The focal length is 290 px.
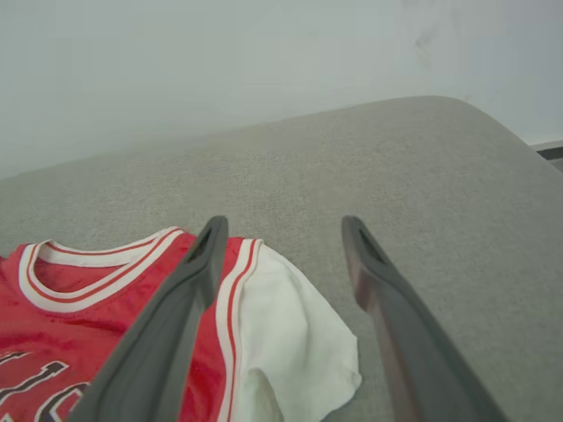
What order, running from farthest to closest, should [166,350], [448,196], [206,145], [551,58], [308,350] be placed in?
[551,58] > [206,145] > [448,196] > [308,350] > [166,350]

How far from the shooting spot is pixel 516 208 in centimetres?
24.6

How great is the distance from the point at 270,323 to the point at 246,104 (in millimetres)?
499

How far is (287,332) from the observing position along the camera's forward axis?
176 millimetres

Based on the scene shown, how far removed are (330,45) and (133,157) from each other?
1.295 ft

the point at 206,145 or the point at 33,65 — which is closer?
the point at 206,145

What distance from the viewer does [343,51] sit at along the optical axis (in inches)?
20.70

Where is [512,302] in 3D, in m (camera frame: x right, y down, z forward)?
(0.158, 0.063, 0.192)

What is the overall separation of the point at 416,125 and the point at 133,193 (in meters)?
0.354

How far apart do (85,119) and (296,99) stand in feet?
1.429

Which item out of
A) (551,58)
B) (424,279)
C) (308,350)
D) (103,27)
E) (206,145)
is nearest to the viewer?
(308,350)

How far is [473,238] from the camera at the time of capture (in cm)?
23.0

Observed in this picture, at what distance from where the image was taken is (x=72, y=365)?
0.586ft

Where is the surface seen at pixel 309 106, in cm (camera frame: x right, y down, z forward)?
(5.9, -21.9, 59.5)

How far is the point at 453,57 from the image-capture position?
1.791 feet

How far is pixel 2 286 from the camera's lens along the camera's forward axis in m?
0.244

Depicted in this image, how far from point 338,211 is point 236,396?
0.544 ft

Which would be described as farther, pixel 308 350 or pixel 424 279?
pixel 424 279

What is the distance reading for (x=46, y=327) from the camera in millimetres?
202

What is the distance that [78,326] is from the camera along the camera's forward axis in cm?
20.3

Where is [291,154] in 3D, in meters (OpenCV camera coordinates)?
(0.011, -0.068, 0.339)

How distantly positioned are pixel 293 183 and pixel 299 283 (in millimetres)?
119

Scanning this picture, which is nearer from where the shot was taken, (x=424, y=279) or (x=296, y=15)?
(x=424, y=279)
